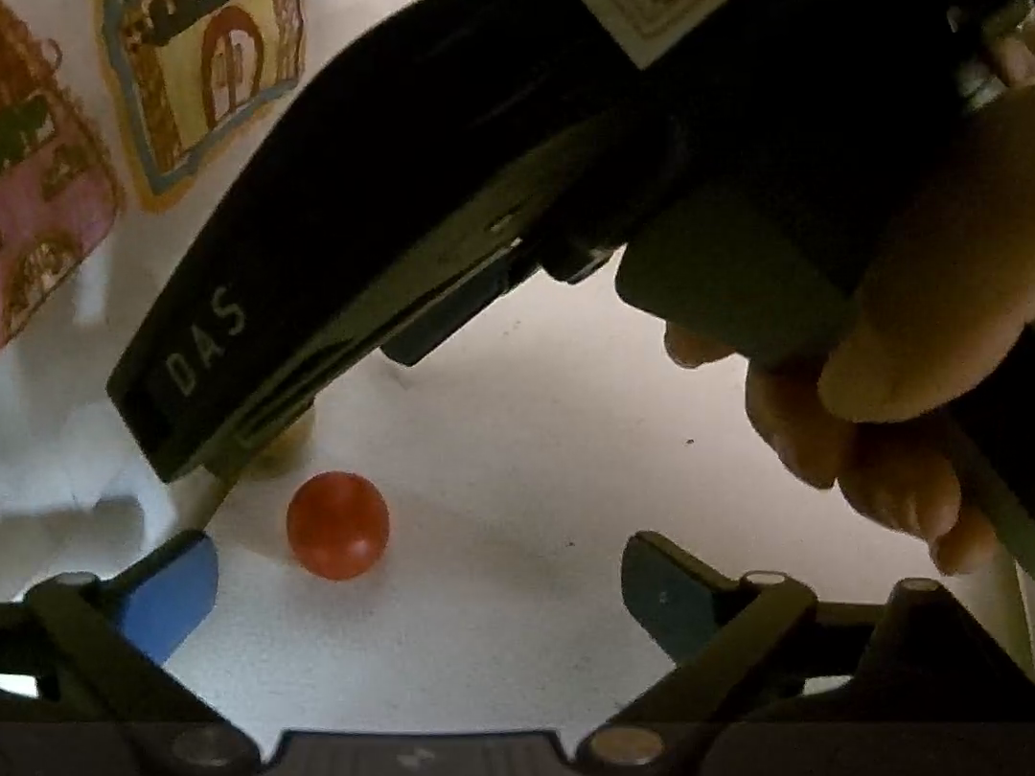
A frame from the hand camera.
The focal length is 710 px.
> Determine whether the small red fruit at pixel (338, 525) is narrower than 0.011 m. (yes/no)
No.
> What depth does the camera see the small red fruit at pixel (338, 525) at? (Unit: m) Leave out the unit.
0.157
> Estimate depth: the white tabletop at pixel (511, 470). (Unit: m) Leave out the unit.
0.193
